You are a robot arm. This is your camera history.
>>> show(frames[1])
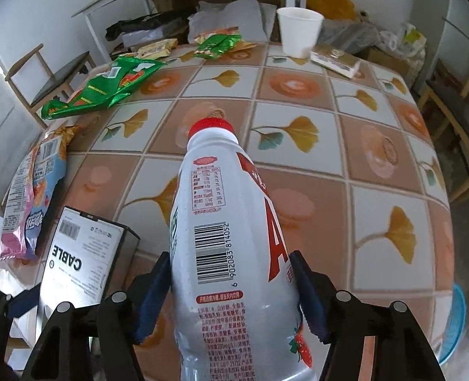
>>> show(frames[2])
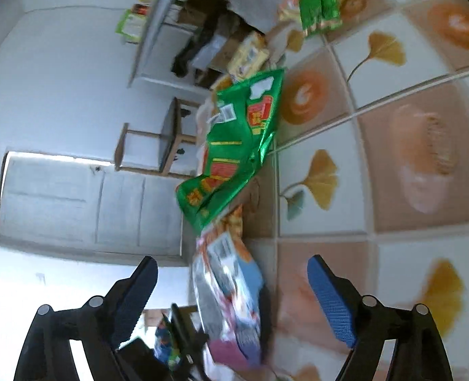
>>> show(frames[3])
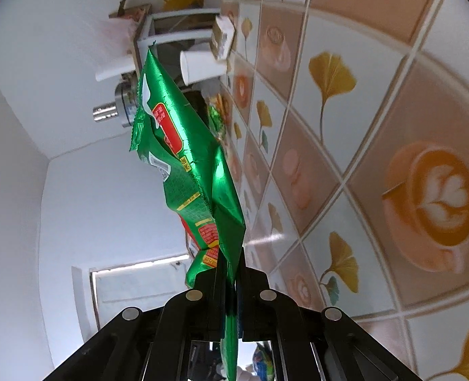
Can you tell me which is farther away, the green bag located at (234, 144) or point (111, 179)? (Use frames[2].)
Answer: point (111, 179)
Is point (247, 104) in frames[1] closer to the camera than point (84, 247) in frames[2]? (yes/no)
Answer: yes
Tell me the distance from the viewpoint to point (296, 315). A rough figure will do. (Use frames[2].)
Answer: 0.19 meters
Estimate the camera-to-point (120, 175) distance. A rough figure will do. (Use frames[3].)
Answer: 2.19 meters
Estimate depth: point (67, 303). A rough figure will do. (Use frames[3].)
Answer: 1.42 meters
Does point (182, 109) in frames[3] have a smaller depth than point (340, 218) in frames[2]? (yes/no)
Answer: yes
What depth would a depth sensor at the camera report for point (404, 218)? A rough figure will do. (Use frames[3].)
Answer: 0.10 meters
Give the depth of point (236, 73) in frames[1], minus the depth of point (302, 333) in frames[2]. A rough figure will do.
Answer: 0.12 meters
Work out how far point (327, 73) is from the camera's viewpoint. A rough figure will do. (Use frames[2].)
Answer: 0.20 meters
